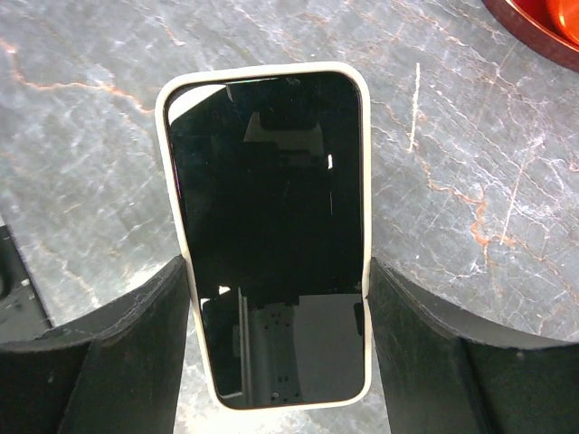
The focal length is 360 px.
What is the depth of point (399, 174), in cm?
25.3
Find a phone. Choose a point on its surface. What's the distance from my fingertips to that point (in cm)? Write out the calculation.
Where the fingertips would meet: pixel (283, 267), depth ≈ 14.9 cm
Phone: pixel (264, 144), depth ≈ 12.7 cm
Ahead = object depth − fingertip depth = 12.7 − 14.9 = -2.2 cm
Right of the fingertips ≈ -0.6 cm
Down from the fingertips ≈ -4.7 cm
Straight-line distance = √(ahead² + right² + down²) = √((-2.2)² + (-0.6)² + (-4.7)²) = 5.2 cm
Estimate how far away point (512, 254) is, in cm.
23.9
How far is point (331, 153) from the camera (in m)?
0.128
